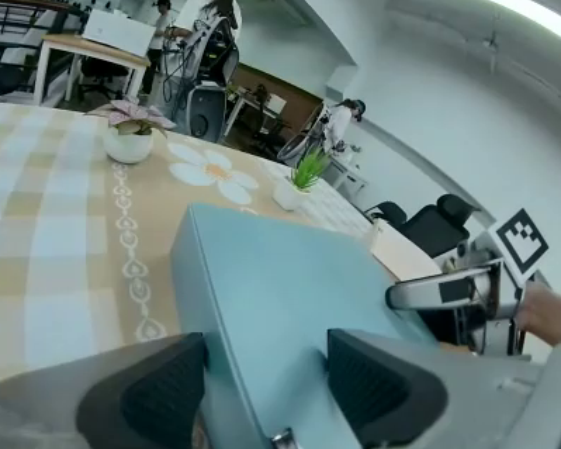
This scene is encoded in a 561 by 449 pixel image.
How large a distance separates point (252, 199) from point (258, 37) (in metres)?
5.832

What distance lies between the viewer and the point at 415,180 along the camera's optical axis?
252.1cm

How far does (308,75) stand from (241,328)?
4.339 metres

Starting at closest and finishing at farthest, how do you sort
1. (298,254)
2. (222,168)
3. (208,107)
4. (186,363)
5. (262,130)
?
(186,363) → (298,254) → (222,168) → (208,107) → (262,130)

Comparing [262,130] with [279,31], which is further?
[279,31]

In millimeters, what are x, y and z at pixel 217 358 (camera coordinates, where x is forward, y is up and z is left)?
(86, -62, 28)

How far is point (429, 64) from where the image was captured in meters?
2.184

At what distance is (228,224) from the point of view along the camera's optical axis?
15.0 centimetres

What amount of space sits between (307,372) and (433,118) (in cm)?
324.4

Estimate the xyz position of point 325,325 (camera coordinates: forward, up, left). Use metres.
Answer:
(0.128, -0.065, -0.030)

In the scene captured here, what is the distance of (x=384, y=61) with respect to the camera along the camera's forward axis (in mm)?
2559

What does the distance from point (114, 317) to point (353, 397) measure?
0.464 feet

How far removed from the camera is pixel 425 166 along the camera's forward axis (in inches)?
95.83

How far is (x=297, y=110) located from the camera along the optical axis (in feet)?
11.915

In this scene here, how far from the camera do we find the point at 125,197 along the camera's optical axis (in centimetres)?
18.6

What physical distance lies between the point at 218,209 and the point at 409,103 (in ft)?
10.870

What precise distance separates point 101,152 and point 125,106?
7.3 centimetres

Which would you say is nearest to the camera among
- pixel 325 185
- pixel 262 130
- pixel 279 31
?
pixel 325 185

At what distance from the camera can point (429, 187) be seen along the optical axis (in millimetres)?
2415

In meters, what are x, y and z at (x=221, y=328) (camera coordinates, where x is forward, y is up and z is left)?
(0.089, -0.048, 0.026)

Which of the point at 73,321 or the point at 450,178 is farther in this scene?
the point at 450,178

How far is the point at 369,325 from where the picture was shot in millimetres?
152
